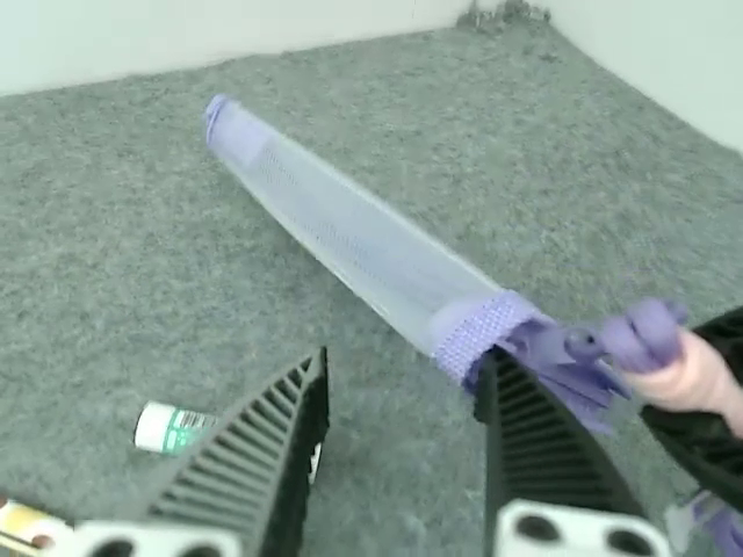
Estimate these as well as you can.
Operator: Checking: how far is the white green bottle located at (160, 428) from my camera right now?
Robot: ~23.3 cm
